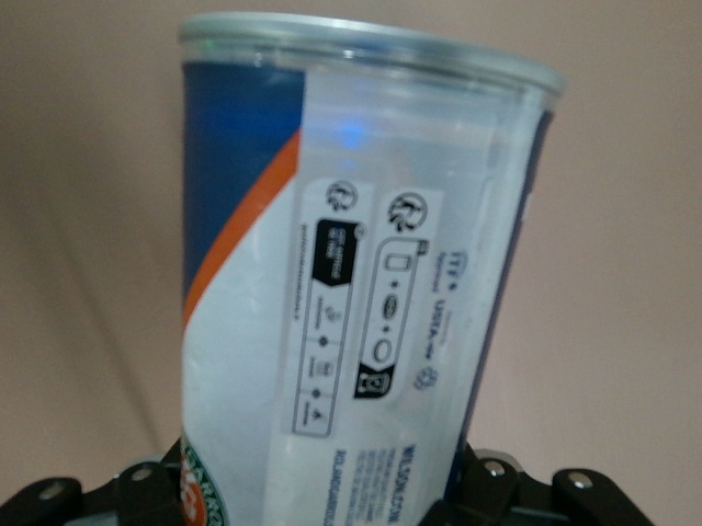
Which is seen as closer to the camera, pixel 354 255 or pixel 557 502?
pixel 354 255

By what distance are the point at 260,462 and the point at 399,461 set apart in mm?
28

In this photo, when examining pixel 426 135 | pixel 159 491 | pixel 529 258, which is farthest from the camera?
pixel 529 258

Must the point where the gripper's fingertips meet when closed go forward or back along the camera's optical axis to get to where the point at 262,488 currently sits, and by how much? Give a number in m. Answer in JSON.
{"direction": "back", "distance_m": 0.077}

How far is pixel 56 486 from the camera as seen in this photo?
0.10 meters

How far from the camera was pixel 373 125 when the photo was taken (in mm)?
70

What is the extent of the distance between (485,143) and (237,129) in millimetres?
44

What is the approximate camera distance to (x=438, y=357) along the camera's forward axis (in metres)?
0.08

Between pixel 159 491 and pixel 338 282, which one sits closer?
pixel 338 282

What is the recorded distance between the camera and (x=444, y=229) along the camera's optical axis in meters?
0.08

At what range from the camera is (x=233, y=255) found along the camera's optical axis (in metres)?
0.08

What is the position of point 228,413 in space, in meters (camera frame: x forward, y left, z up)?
(0.085, 0.025, -0.030)

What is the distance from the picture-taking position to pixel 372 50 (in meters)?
0.07

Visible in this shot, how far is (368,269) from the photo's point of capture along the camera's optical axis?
0.248 ft

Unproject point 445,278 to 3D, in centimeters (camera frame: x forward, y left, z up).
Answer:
(8.0, -1.7, -0.3)

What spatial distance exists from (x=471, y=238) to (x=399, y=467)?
0.05 metres

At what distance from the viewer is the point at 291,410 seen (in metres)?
0.08

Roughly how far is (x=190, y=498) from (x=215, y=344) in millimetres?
40

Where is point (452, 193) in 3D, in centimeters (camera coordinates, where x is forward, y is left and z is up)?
(7.6, -1.8, 1.3)

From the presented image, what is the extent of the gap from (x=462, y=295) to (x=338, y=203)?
3.1cm

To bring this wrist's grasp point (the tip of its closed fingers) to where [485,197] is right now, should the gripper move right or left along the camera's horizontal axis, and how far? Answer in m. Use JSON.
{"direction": "right", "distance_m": 0.035}

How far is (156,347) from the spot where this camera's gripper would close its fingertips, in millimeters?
108

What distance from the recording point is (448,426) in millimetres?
91

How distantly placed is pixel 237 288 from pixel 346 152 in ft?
0.10

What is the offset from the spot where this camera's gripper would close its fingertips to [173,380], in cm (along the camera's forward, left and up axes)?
(5.5, 8.2, 0.0)

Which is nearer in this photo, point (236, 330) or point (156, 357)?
point (236, 330)

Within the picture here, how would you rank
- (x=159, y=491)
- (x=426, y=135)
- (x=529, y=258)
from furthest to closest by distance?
(x=529, y=258)
(x=159, y=491)
(x=426, y=135)
